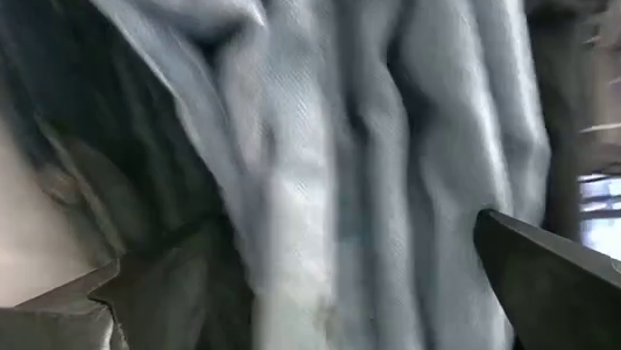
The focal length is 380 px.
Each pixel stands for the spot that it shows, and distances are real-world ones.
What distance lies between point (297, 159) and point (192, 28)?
0.038m

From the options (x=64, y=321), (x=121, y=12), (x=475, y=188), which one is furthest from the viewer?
(x=475, y=188)

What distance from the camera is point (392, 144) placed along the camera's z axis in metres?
0.102

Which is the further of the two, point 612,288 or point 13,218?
point 13,218

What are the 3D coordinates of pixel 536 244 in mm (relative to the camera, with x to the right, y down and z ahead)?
(49, 15, 81)

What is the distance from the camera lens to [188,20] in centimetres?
8.1

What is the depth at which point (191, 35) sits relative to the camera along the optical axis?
0.278 ft

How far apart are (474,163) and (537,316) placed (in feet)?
0.132

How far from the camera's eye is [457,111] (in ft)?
0.327

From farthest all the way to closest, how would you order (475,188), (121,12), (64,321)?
(475,188), (121,12), (64,321)

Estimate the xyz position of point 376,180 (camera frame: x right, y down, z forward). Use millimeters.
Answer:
(18, 1, 102)

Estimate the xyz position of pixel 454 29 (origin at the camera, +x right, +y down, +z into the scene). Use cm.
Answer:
(3.8, -3.8, 9.6)

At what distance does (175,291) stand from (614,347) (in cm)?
8.1

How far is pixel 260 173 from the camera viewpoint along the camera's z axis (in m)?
0.089

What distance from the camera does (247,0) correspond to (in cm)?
8.1

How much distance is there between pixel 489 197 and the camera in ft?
0.342

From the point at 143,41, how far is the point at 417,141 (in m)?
0.074

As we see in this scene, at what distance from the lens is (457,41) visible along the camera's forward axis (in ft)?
0.319

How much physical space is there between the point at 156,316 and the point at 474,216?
8.4cm

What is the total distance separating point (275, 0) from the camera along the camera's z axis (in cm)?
8.4

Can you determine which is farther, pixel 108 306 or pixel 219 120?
pixel 219 120

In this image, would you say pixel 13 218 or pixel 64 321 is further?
pixel 13 218

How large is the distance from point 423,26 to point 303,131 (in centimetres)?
4.3
